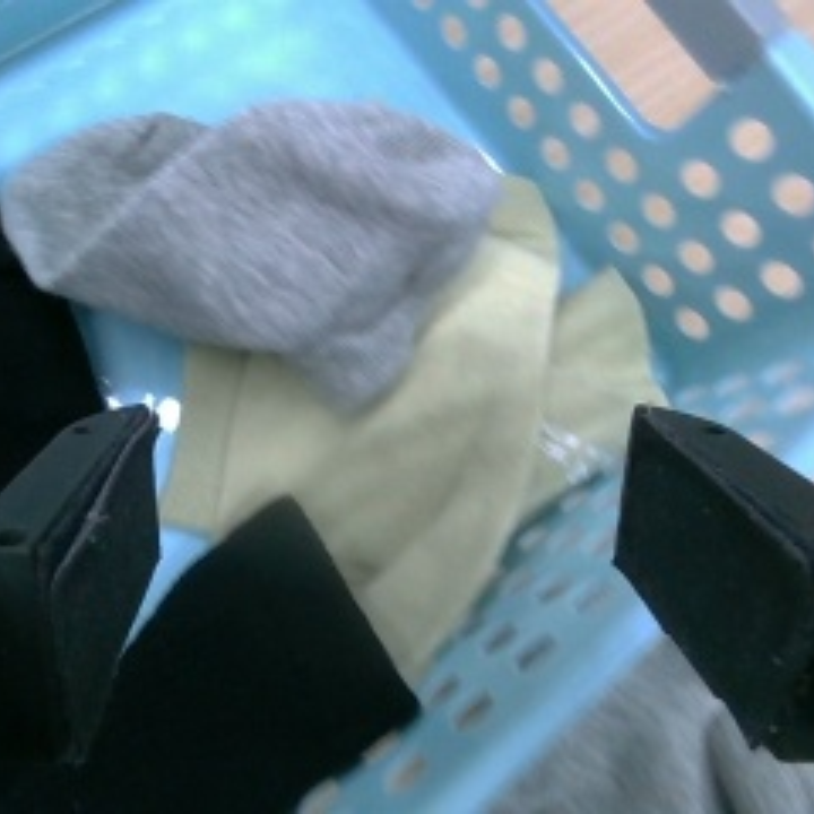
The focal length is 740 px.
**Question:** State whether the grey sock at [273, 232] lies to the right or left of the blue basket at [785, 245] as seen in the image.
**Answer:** left

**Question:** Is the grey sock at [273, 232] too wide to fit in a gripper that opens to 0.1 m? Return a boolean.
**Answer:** false

